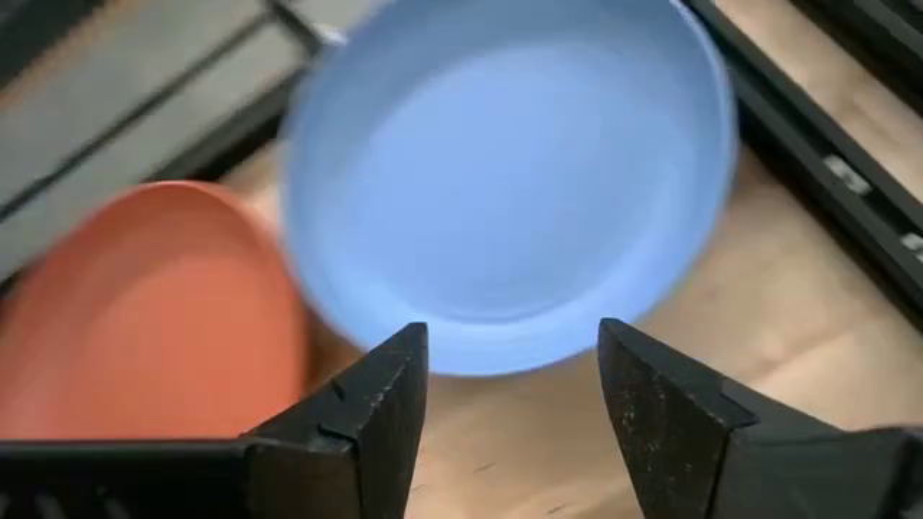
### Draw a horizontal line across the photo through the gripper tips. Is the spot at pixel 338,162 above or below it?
above

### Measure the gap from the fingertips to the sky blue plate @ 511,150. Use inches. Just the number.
5.6

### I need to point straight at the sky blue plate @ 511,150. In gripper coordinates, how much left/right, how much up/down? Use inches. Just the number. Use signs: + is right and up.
(0.4, 1.0)

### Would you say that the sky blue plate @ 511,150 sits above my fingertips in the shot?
yes

